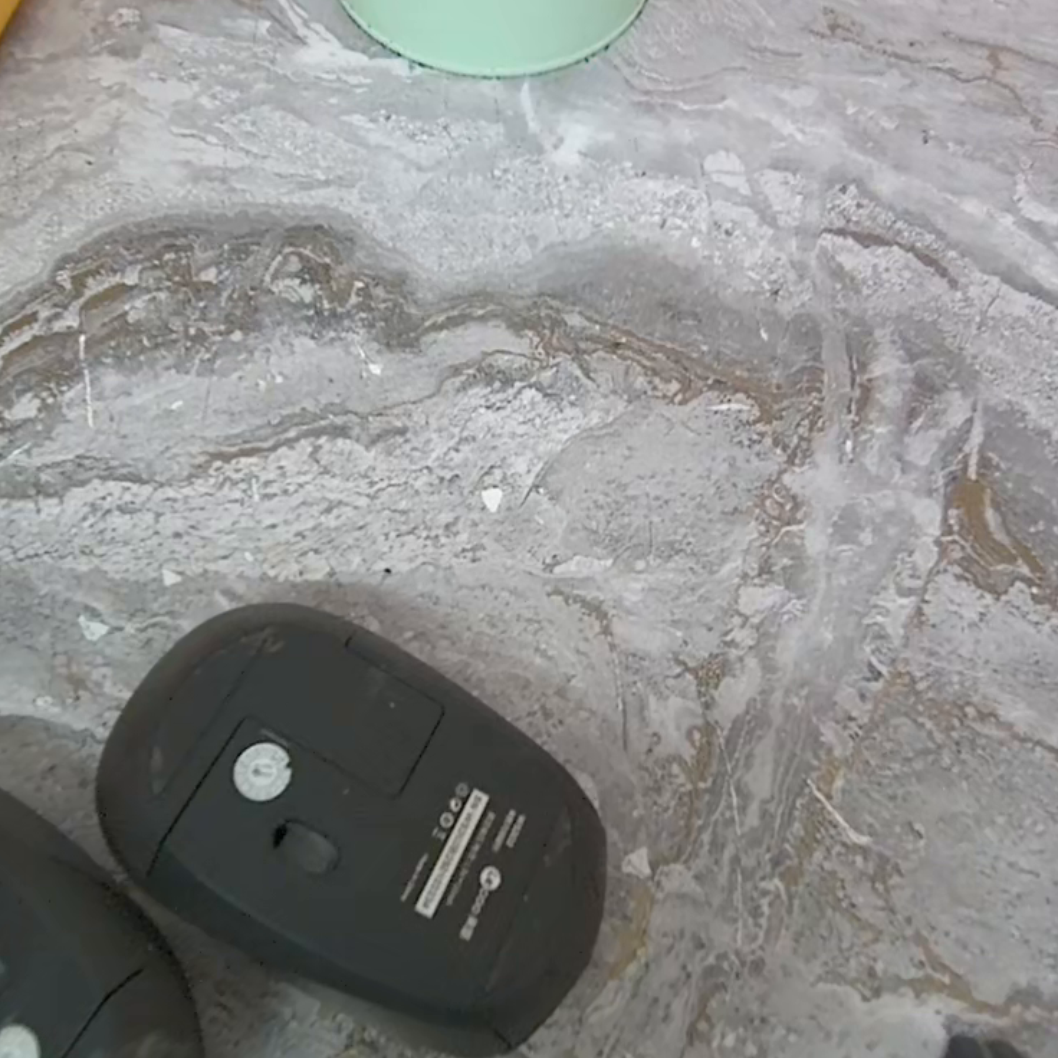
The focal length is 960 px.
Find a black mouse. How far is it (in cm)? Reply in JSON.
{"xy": [329, 808], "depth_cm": 18.1}
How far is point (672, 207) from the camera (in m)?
0.283
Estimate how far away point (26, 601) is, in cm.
22.6
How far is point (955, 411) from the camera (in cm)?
26.0
